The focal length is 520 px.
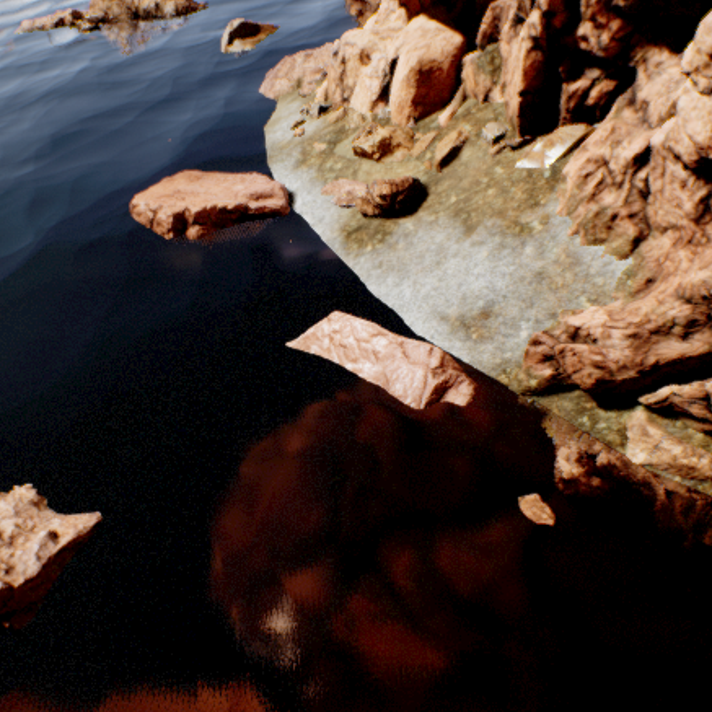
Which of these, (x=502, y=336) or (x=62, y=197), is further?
(x=62, y=197)

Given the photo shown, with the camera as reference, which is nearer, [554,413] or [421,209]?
[554,413]

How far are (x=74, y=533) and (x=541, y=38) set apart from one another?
13.0 meters

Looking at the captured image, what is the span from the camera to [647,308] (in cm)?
909

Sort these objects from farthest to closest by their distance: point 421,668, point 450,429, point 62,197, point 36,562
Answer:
point 62,197, point 450,429, point 36,562, point 421,668

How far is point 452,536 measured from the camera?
8.29m

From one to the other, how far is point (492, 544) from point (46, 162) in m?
22.4

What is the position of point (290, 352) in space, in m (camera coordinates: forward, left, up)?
(11.34, 1.47, 0.07)

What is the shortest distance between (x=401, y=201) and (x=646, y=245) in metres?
5.58

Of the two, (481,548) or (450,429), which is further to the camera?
(450,429)

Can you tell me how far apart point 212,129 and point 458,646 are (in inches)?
815

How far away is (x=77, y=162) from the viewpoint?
20.2 m

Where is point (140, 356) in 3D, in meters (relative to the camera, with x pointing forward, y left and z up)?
(11.59, 5.01, 0.00)

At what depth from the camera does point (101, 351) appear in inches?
465

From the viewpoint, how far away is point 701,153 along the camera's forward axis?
799cm

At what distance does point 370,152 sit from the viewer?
15286 mm

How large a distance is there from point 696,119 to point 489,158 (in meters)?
5.73

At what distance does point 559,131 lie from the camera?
12066mm

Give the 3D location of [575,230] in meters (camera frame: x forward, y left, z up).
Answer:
(10.89, -4.28, 2.49)

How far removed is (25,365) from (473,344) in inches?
405

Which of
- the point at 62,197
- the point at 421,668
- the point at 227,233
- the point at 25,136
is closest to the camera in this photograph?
the point at 421,668

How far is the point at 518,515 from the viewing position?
335 inches

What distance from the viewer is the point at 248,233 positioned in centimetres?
1507
